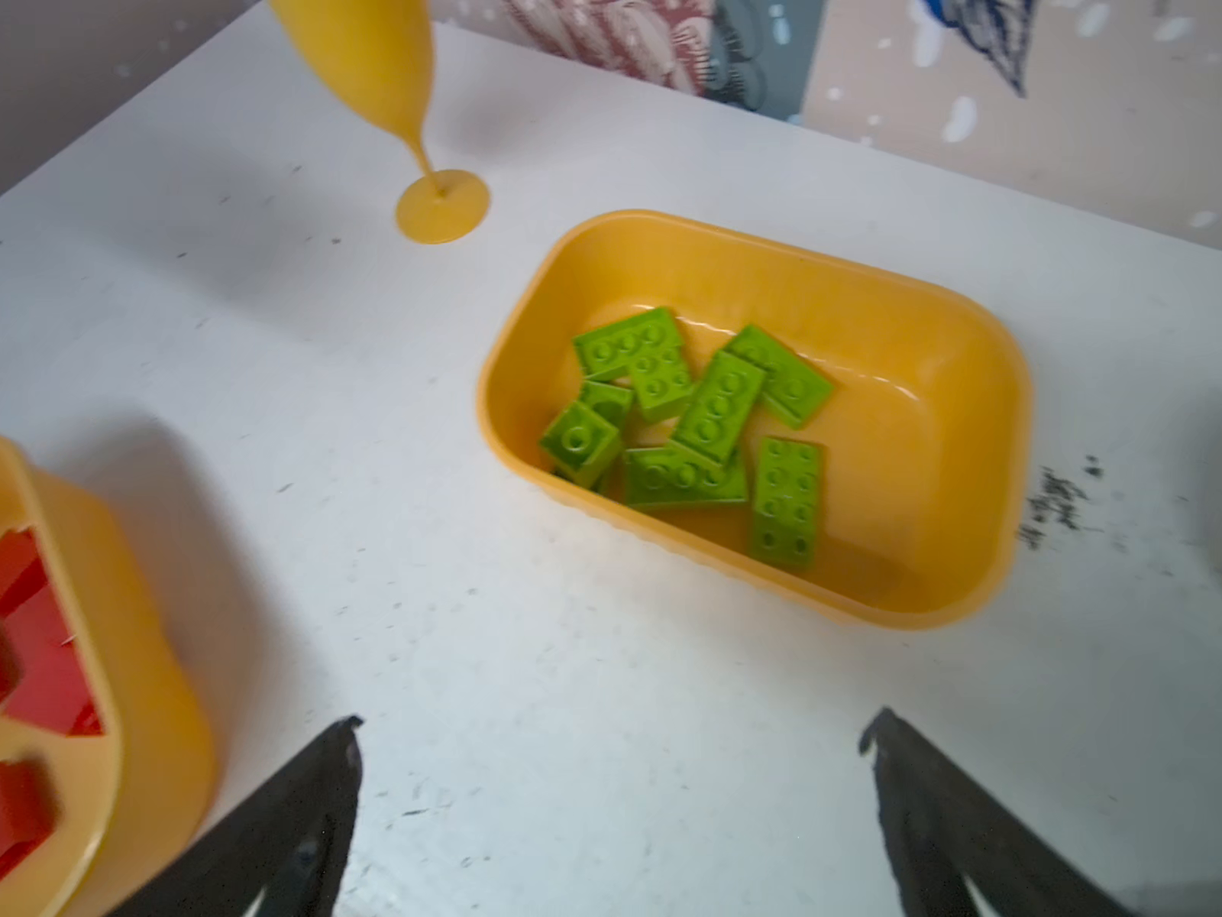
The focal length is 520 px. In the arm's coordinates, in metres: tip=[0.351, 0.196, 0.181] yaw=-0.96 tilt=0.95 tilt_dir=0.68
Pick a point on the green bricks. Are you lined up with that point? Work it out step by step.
Green bricks: pixel (699, 429)
Spot straight below the gripper: (646, 739)
Offset right in the image: about 0.034 m
Offset up in the image: about 0.137 m
Image right, in the arm's axes = (cos(yaw), sin(yaw)) = (cos(-0.96), sin(-0.96)) = (0.574, -0.819)
Image up, in the arm's axes = (-sin(yaw), cos(yaw)) = (0.819, 0.574)
Move = offset right * image right + offset up * image up = 0.034 * (0.574, -0.819) + 0.137 * (0.819, 0.574) = (0.132, 0.051) m
Target = tip + move = (0.351, 0.196) + (0.132, 0.051) = (0.483, 0.247) m
Length of the move = sqrt(0.132^2 + 0.051^2) = 0.142 m
Lined up (within 0.02 m)? 0.142 >= 0.02, so no
